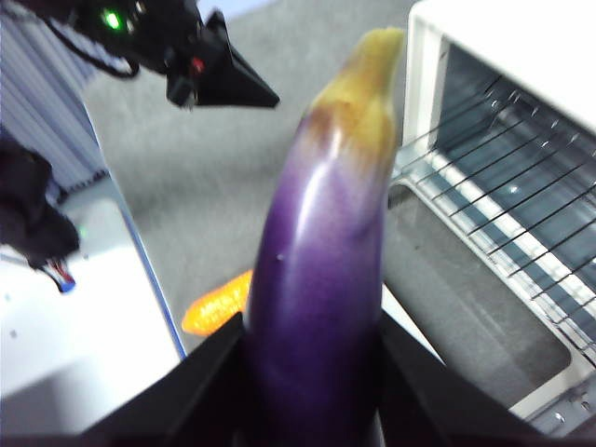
Give me the depth of the table at x=215, y=178. I need it in m. Leave out the unit. 0.538
distance camera the eggplant at x=321, y=270
I need it in m. Leave out the unit. 0.086
Find the depth of the open door at x=466, y=308. I need it in m. Leave out the unit. 0.398
the camera and the surface at x=369, y=62 more than 0.19 metres apart? Nope.
